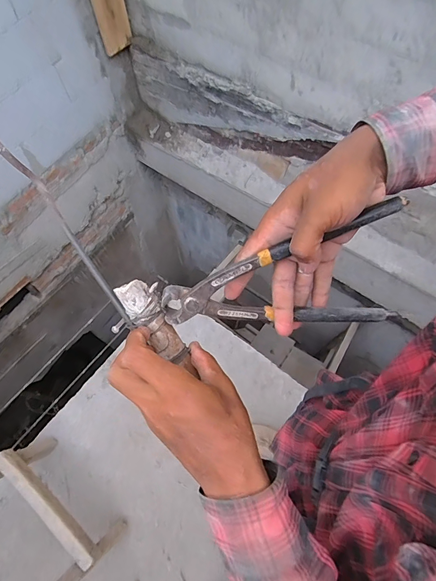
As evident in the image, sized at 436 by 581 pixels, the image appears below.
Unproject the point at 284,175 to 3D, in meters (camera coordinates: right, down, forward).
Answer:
(0.393, -0.679, 2.052)

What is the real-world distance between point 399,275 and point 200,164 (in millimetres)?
1374

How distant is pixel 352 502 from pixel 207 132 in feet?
7.507

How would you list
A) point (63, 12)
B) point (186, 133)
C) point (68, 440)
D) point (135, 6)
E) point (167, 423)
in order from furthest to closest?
point (186, 133)
point (135, 6)
point (63, 12)
point (68, 440)
point (167, 423)

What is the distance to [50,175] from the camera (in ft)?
6.868

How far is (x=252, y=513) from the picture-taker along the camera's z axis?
9.56 inches

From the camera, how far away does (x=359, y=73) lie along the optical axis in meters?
1.369

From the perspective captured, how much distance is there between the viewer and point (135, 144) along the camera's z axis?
2.448 metres

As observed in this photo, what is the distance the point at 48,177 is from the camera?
6.820 feet

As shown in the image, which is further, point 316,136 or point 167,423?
point 316,136

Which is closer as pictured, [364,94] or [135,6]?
[364,94]

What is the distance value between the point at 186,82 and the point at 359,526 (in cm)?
221.6

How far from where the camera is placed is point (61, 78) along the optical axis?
1.868m

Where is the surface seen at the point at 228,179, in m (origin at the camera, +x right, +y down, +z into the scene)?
(0.067, -0.701, 2.197)

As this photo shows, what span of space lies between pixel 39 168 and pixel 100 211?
25.25 inches

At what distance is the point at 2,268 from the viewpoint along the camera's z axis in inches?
82.25

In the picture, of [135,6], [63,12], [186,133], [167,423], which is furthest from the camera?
[186,133]

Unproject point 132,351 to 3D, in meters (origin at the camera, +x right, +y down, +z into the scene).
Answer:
(-0.064, 0.046, 0.260)

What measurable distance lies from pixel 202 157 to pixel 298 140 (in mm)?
706

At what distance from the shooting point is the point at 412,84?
1318 millimetres

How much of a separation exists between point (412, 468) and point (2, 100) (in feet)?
7.002

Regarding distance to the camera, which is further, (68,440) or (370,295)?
(370,295)

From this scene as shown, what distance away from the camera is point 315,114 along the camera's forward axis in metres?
1.647
